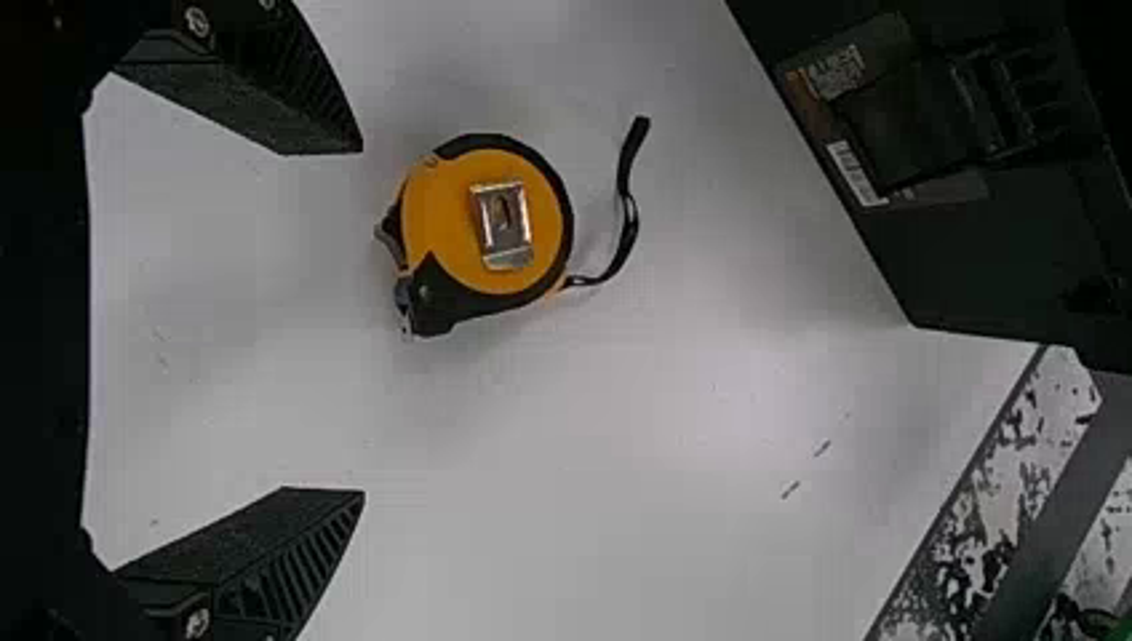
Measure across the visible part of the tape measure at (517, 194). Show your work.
Actual size ≈ 6.9 cm
Edge pixels: (498, 133), (549, 294)
Apparent size = sqrt((549 - 498)^2 + (294 - 133)^2) = 169 px
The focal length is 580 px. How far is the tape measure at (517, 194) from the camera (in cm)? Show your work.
Depth = focal length * actual size / apparent size = 580 * 6.9 / 169 = 23.7 cm
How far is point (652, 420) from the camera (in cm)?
32.0
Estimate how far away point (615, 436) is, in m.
0.310
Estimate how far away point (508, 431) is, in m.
0.283
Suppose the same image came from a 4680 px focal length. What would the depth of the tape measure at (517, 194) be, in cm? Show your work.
Depth = focal length * actual size / apparent size = 4680 * 6.9 / 169 = 191.1 cm
